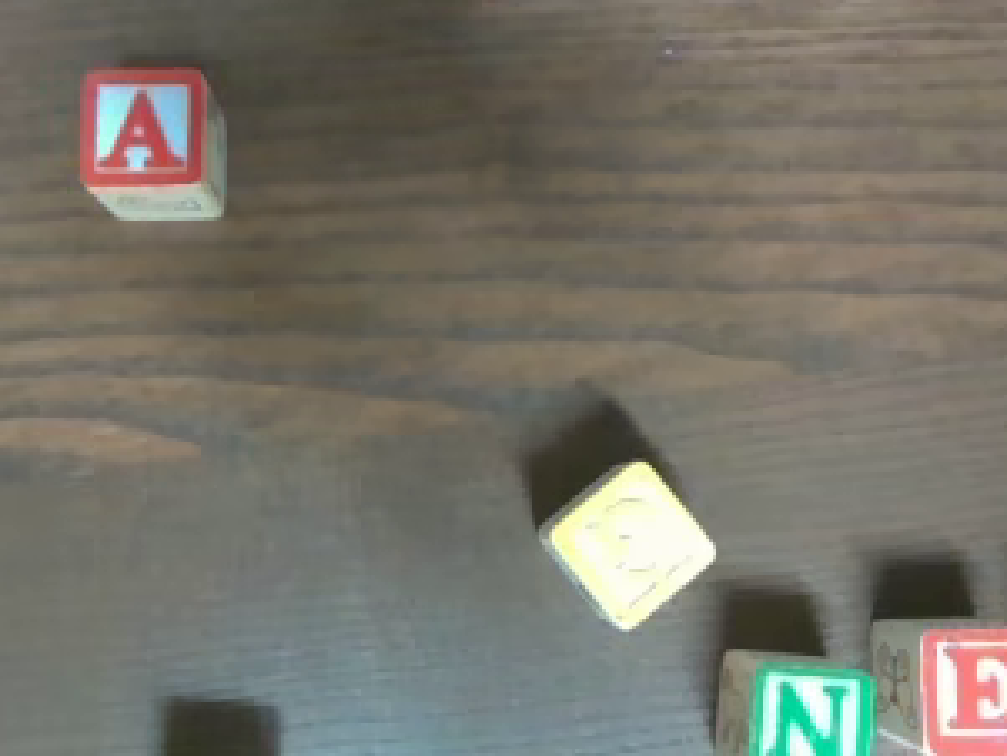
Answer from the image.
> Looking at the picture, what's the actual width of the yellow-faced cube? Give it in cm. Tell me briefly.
The yellow-faced cube is roughly 3.2 centimeters across.
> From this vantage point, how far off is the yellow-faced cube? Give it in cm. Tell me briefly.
The distance between the lens and the yellow-faced cube is 26.0 centimeters.
